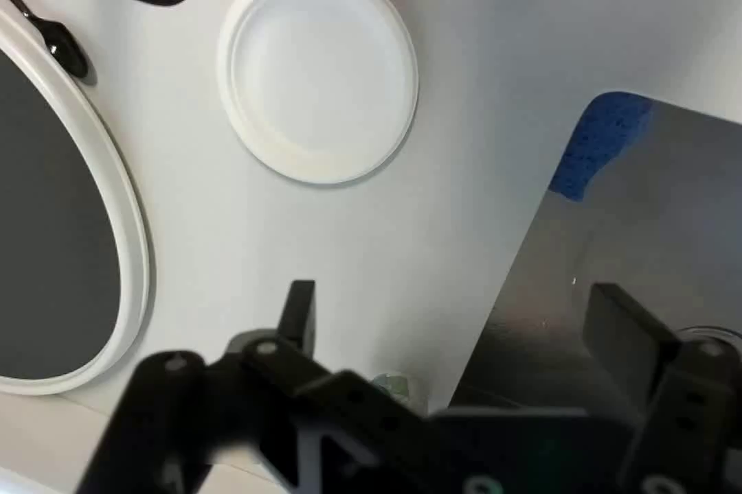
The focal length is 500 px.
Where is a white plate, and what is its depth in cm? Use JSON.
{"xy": [316, 55], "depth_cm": 36.3}
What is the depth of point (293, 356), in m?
0.112
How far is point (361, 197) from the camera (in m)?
0.405
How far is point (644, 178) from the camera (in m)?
0.509
